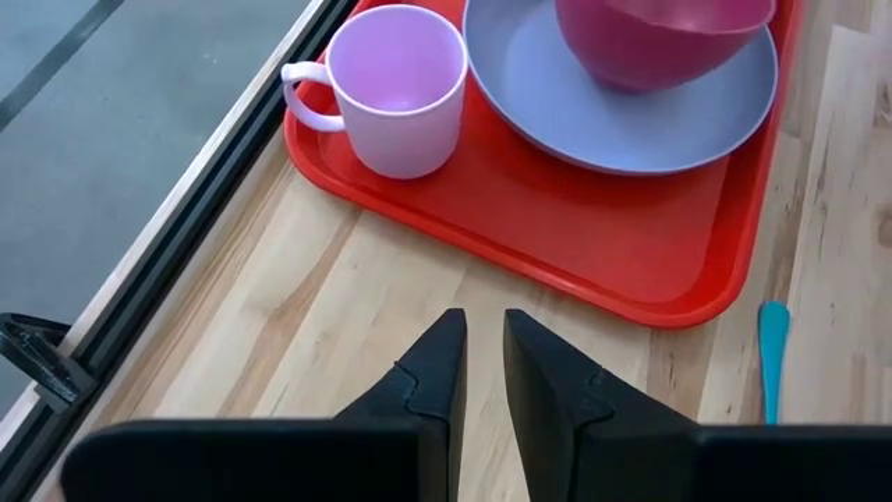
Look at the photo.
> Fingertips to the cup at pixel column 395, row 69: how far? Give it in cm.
25.9 cm
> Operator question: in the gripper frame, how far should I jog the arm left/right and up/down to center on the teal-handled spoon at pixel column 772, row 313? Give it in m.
0.218 m right, then 0.091 m down
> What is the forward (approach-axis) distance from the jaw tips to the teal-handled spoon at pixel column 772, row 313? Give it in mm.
188 mm
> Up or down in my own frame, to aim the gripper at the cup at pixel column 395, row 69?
up
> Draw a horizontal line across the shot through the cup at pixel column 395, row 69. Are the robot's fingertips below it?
yes
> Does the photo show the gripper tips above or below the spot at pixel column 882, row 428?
above
